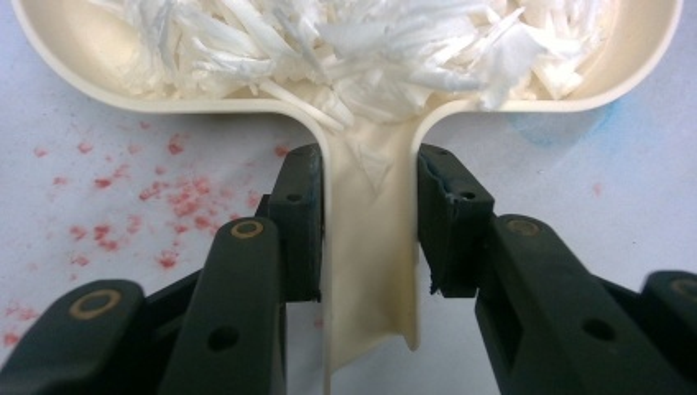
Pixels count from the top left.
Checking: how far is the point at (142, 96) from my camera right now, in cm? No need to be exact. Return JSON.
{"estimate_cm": 9}

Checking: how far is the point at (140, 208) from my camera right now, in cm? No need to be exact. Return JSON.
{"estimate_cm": 11}

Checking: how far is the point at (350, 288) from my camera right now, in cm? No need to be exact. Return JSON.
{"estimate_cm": 10}

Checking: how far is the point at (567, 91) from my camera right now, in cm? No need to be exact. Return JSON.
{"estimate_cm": 10}

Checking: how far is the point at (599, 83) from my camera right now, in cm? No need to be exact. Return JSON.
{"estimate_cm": 9}

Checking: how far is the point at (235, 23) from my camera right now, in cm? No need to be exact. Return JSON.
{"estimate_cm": 8}

